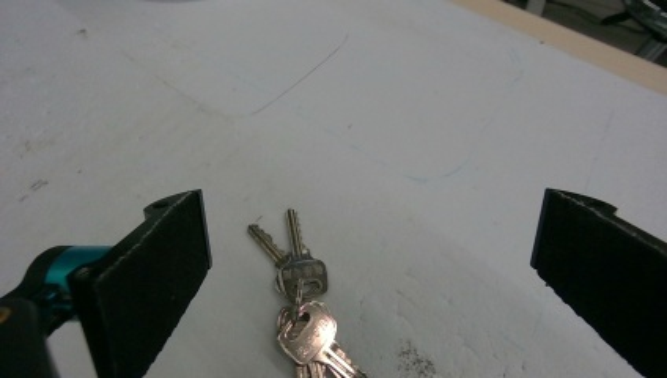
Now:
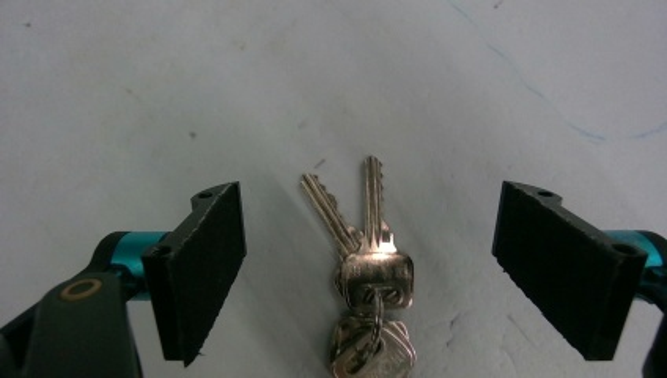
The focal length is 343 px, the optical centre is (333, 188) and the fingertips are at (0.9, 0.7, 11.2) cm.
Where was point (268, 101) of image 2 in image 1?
[224, 189]
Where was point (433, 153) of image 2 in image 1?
[327, 202]
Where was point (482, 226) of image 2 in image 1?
[366, 238]
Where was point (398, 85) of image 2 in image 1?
[301, 171]
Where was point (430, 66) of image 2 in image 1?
[318, 159]
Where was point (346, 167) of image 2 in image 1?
[276, 218]
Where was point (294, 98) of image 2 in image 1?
[240, 186]
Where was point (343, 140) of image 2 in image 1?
[272, 204]
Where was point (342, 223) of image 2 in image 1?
[276, 248]
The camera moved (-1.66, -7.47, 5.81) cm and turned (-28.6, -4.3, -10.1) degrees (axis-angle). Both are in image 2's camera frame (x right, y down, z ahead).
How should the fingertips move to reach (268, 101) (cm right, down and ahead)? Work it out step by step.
In image 1: (224, 189)
Lens distortion: small
With the camera's turn undone = (224, 189) rotated by (28.6, 4.3, 10.1) degrees = (256, -16)
Disparity in y = -16 − 101 = -117 px
Pixels from centre = -16 − 188 = -204 px
Depth = (focal length × move down − pixels from centre × move ahead) ÷ disparity = (343 × (-7.47) − (-204) × 5.81) ÷ (-117) = (-2562.21 − (-1185.24)) ÷ (-117) = -1376.97 ÷ (-117) = 11.8 cm
Right of the camera = (x − centre x) × depth ÷ focal length = (268 − 333) × 11.8 ÷ 343 = -2.2 cm
Down from the camera = (y − centre y) × depth ÷ focal length = (101 − 188) × 11.8 ÷ 343 = -3.0 cm
Offset = (right, down, depth) − fingertips = (-2.2, -3.0, 11.8) − (0.9, 0.7, 11.2) = (-3.1, -3.7, 0.6) cm
Between the fingers? no
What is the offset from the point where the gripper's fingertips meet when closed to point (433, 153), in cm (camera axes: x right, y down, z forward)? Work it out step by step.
In image 1: (327, 202)
Lens distortion: small
With the camera's turn undone = (327, 202) rotated by (28.6, 4.3, 10.1) degrees = (368, 21)
Disparity in y = 21 − 153 = -132 px
Pixels from centre = 21 − 188 = -167 px
Depth = (focal length × move down − pixels from centre × move ahead) ÷ disparity = (343 × (-7.47) − (-167) × 5.81) ÷ (-132) = (-2562.21 − (-970.27)) ÷ (-132) = -1591.94 ÷ (-132) = 12.1 cm
Right of the camera = (x − centre x) × depth ÷ focal length = (433 − 333) × 12.1 ÷ 343 = 3.5 cm
Down from the camera = (y − centre y) × depth ÷ focal length = (153 − 188) × 12.1 ÷ 343 = -1.2 cm
Offset = (right, down, depth) − fingertips = (3.5, -1.2, 12.1) − (0.9, 0.7, 11.2) = (2.6, -1.9, 0.9) cm
Between the fingers? maybe
